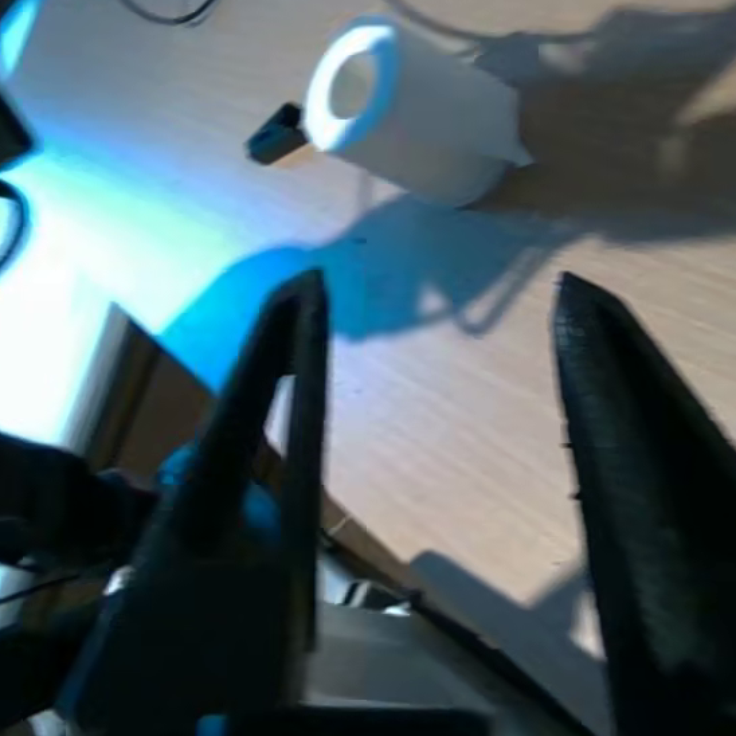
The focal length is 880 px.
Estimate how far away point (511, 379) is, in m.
0.47
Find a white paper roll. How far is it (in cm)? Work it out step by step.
Location: (404, 113)
Opposite edges: (390, 181), (452, 57)
Apparent span = sqrt((452 - 390)**2 + (181 - 57)**2) = 139 px
Real span ~ 7.3 cm
Depth = focal length * real span / apparent span = 880 * 7.3 / 139 = 46.2 cm
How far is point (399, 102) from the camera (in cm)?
44.2
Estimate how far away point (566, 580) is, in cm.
41.8
